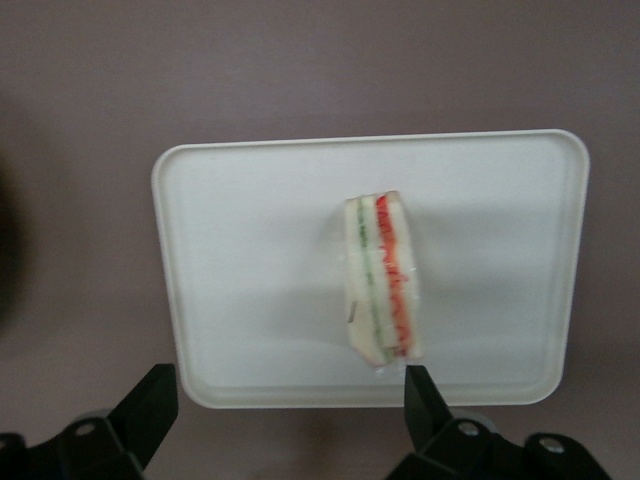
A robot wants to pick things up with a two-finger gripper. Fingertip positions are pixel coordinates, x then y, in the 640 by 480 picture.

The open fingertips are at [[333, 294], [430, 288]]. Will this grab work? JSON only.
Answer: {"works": true}

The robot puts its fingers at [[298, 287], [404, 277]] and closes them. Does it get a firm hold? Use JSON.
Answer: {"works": false, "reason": "finger_hits_object"}

